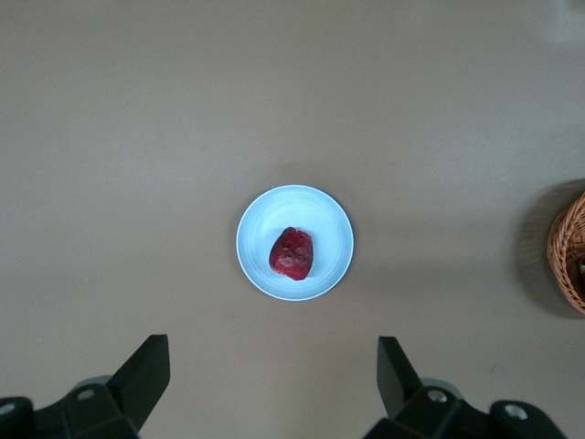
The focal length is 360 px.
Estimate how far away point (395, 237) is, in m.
0.63
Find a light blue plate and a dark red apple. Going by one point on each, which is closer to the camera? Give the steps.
Light blue plate: pixel (329, 229), depth ~ 61.4 cm
Dark red apple: pixel (292, 252), depth ~ 54.3 cm
Comparison: 54.3 < 61.4
Closer to the camera: dark red apple
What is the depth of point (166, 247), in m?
0.63
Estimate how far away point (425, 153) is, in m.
0.61
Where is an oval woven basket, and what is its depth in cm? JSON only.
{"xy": [567, 251], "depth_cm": 58.7}
